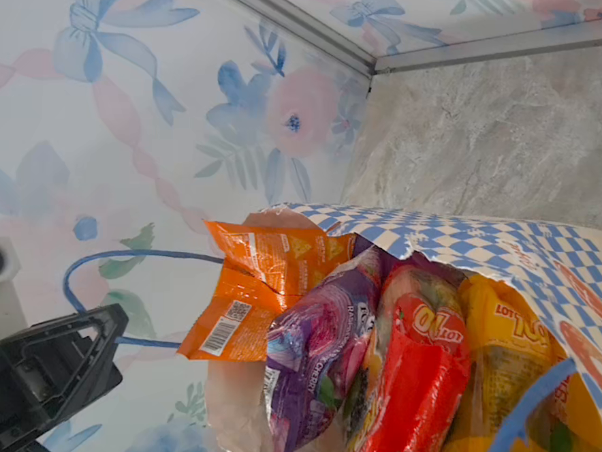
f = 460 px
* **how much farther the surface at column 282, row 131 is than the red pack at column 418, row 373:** 57.8 centimetres.
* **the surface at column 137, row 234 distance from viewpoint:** 70.6 centimetres.
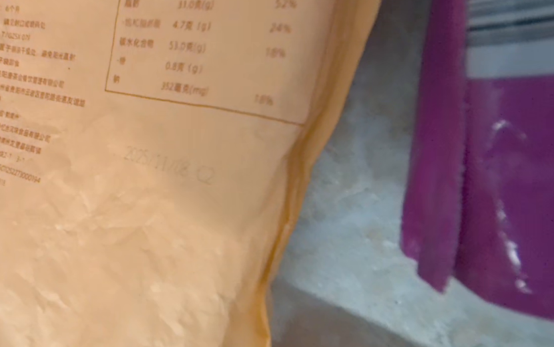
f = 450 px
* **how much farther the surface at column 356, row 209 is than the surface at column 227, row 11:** 3.2 centimetres.
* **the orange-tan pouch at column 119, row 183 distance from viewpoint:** 13.9 centimetres.
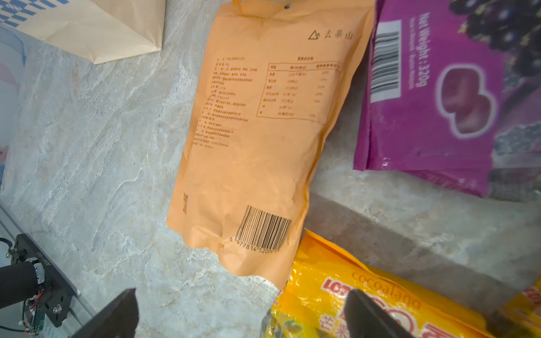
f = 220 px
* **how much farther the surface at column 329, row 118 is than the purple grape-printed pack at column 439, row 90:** 4.9 centimetres.
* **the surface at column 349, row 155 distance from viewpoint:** 21.2 centimetres.
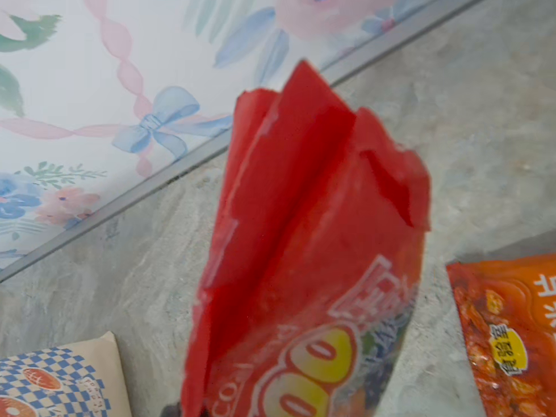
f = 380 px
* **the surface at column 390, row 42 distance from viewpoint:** 44.7 centimetres.
